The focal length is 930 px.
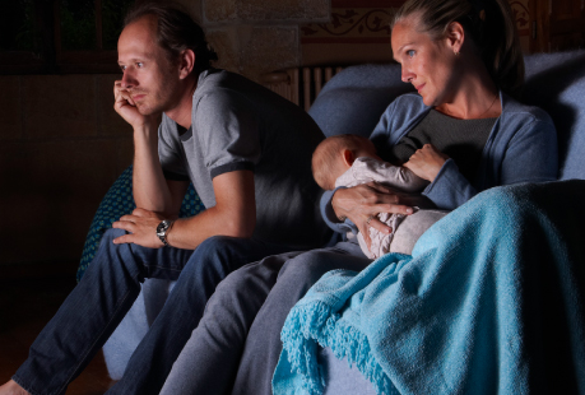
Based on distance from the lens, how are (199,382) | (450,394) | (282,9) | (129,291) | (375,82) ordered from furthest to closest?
(282,9) > (375,82) > (129,291) > (199,382) > (450,394)

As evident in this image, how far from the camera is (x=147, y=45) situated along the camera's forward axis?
86.3 inches

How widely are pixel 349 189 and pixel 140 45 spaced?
0.65 meters

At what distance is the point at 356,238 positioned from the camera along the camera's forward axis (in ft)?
6.53

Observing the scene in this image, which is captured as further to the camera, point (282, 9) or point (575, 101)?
point (282, 9)

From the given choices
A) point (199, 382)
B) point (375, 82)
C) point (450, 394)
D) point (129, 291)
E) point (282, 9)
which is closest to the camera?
point (450, 394)

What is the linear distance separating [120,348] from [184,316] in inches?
27.2

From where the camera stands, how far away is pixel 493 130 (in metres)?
1.92

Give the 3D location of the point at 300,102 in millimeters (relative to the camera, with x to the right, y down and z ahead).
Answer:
(34, -445, 4378)

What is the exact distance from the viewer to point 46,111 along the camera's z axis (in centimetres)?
441

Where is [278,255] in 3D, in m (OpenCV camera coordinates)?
(-0.03, 0.12, 1.96)

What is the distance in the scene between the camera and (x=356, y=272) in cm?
182

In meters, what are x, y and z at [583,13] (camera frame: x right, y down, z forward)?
(1.30, -0.82, 4.29)

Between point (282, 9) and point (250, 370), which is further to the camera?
point (282, 9)

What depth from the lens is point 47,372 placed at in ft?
7.24

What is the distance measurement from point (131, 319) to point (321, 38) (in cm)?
249

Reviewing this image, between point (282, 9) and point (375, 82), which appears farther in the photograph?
point (282, 9)

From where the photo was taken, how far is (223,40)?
4431 millimetres

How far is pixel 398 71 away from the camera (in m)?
2.75

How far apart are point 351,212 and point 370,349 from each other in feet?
1.70

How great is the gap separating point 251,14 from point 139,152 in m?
2.17

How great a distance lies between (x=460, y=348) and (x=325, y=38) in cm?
344

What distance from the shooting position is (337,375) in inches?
63.8
